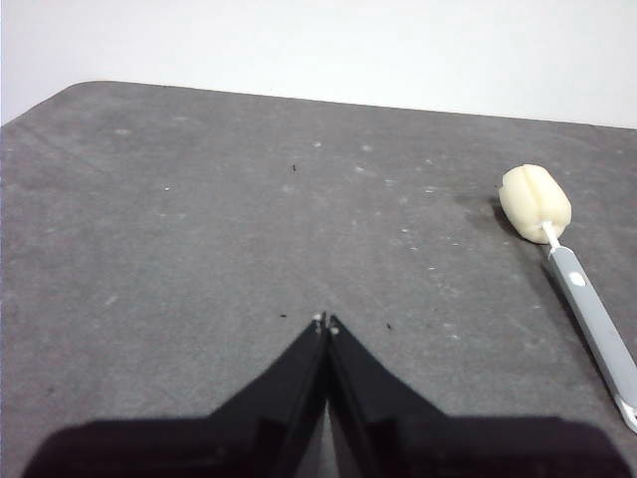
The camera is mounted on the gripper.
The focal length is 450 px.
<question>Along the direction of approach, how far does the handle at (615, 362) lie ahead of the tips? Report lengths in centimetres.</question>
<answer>about 12.4 centimetres</answer>
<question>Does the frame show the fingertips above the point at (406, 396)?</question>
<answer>yes</answer>
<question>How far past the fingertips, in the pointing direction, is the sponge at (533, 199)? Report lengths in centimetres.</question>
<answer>about 28.2 centimetres</answer>
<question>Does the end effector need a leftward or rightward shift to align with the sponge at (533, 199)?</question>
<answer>right</answer>
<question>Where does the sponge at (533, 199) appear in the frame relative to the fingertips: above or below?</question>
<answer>above</answer>
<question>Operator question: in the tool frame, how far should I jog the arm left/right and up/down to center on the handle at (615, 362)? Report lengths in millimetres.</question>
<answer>right by 181 millimetres, down by 100 millimetres</answer>
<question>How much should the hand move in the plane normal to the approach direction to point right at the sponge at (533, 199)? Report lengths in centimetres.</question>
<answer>right by 18.8 centimetres, down by 3.8 centimetres</answer>
